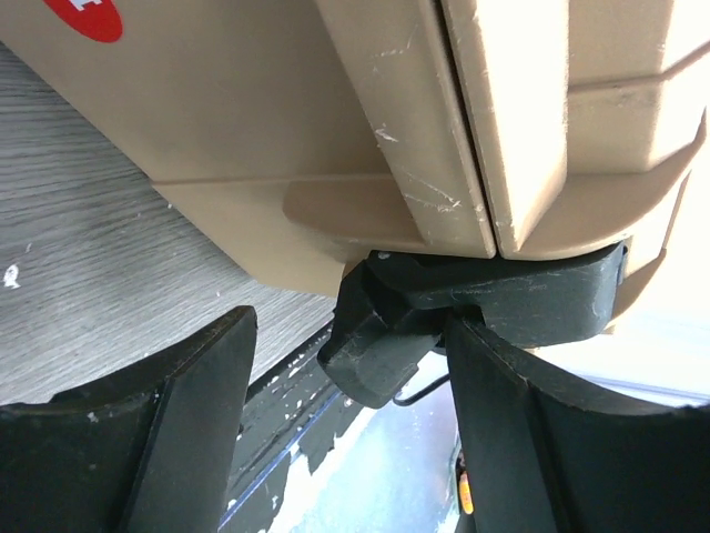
> What's the range from the camera to point (x=38, y=290)?
The depth of point (x=38, y=290) is 0.174 m.
> How far does point (x=406, y=505) lie from the point of view of this shot?
The photo places point (x=406, y=505) at a depth of 0.576 m.
> Point (x=406, y=505) from point (x=273, y=203), distance?
Point (x=406, y=505) and point (x=273, y=203) are 0.536 m apart.
> How far away from the viewer does point (x=478, y=315) sit?
Looking through the camera, point (x=478, y=315) is about 0.134 m away.
